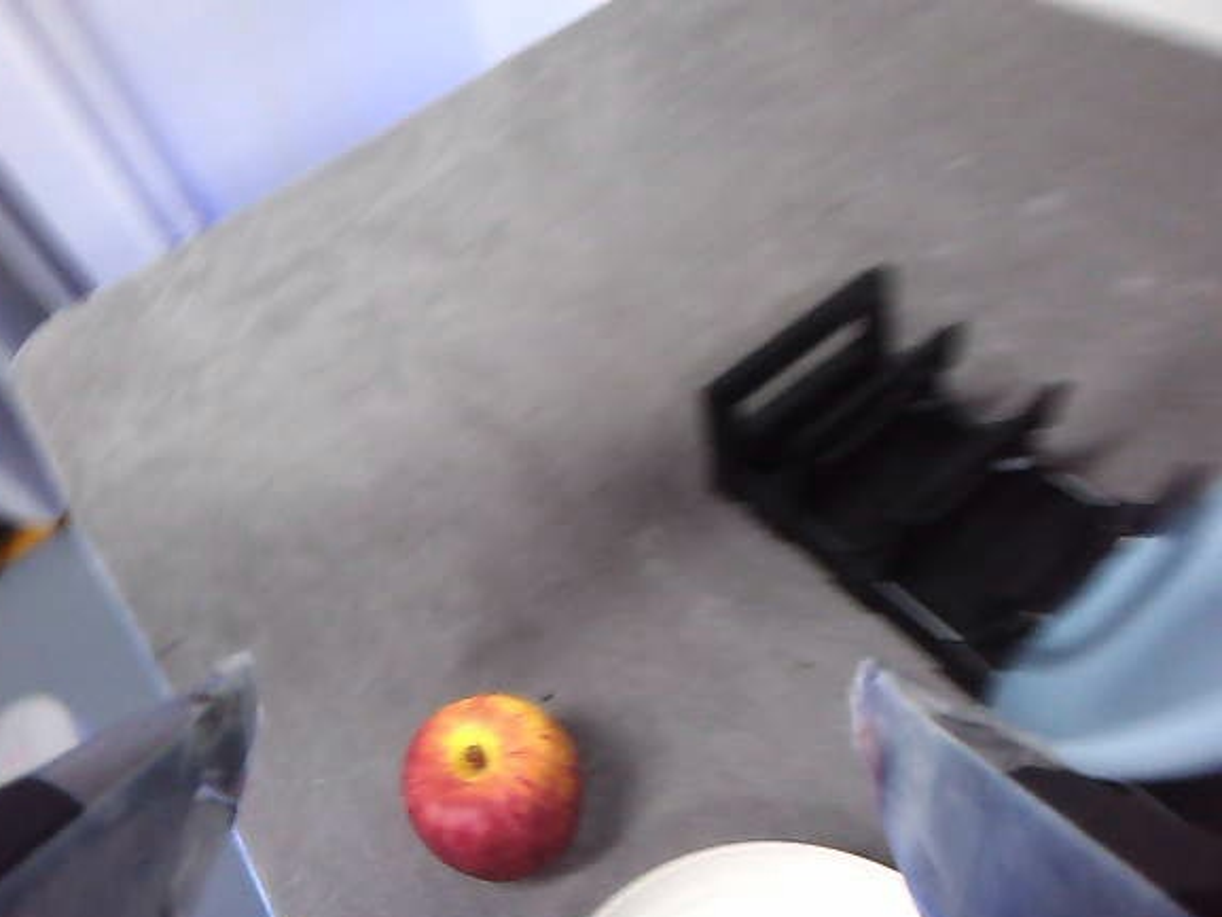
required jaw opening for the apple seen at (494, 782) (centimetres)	7.3
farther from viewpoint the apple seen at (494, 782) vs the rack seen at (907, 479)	rack
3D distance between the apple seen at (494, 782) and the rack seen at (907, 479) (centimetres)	24.8
